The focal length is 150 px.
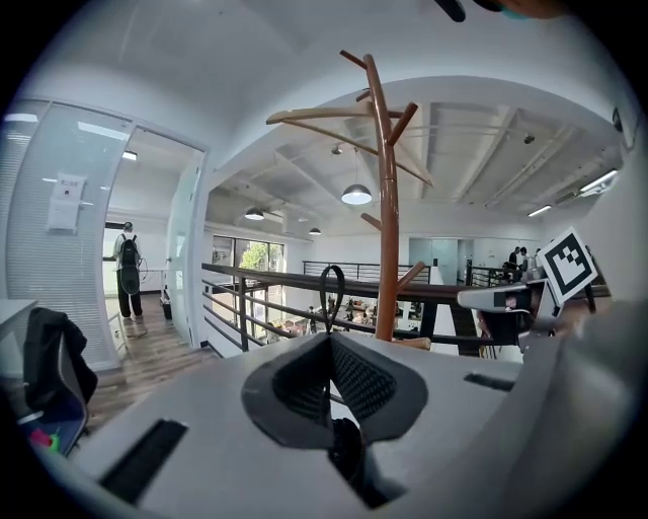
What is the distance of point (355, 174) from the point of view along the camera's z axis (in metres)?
3.85

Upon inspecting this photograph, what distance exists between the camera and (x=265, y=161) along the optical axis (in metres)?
3.06

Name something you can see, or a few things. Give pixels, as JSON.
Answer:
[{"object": "umbrella", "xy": [346, 450]}]

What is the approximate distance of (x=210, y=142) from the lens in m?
1.33

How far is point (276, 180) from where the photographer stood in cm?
389.9

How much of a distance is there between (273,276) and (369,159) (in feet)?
11.85

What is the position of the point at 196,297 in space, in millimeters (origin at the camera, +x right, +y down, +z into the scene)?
(-1443, 446, 1392)

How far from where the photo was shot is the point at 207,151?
133.6 centimetres

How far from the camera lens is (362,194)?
7.746 feet

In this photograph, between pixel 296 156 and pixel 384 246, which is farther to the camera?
pixel 296 156

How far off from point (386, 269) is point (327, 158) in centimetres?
378.5

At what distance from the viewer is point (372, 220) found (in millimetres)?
312

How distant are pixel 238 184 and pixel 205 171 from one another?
108.47 inches

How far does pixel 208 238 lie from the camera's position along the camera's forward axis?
380.0cm

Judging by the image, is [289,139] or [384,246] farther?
[289,139]

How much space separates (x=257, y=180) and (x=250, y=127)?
9.336 ft

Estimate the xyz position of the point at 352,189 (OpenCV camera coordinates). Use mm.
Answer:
(442, -1122, 2353)
